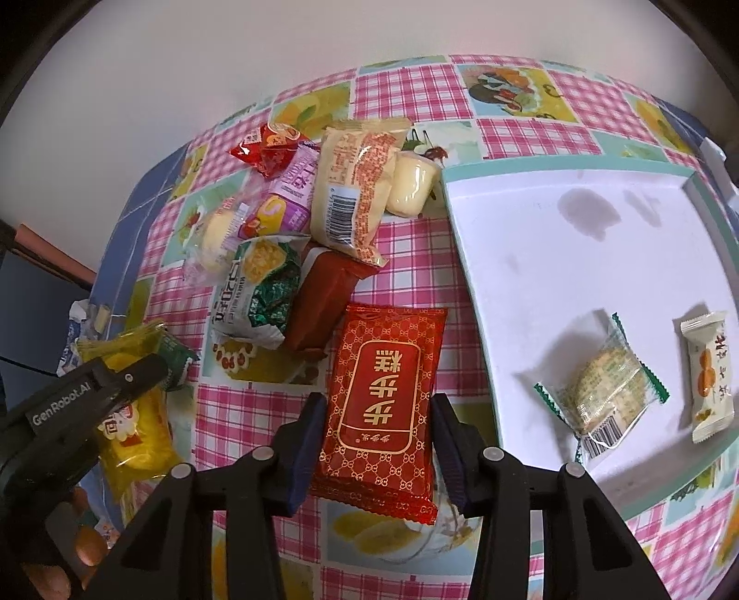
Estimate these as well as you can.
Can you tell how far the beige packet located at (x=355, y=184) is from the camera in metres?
0.152 m

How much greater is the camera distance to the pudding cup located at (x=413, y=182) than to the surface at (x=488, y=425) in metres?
0.024 m

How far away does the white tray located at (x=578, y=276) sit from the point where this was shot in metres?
0.148 m

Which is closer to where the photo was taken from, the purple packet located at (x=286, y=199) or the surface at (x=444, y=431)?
the surface at (x=444, y=431)

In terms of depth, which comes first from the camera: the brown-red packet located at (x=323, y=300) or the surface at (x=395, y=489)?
the surface at (x=395, y=489)

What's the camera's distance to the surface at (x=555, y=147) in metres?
0.182 m

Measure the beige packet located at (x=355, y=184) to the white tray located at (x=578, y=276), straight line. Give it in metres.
0.152 m

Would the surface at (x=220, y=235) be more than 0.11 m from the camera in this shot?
yes

